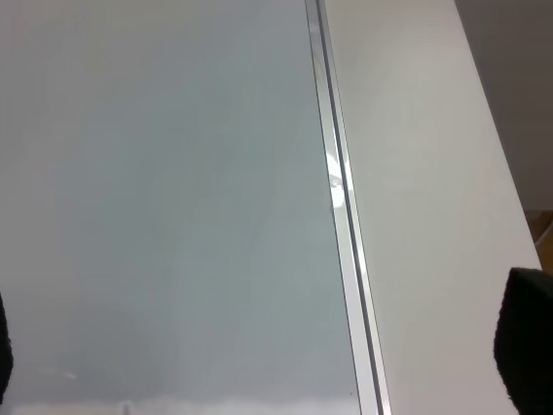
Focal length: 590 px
Is it a move to the right to line the TCP up with the whiteboard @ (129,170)? Reply YES or NO.
NO
Estimate how much forward motion is left before the fingertips come level with the whiteboard. [cm] Just the number.
30.5
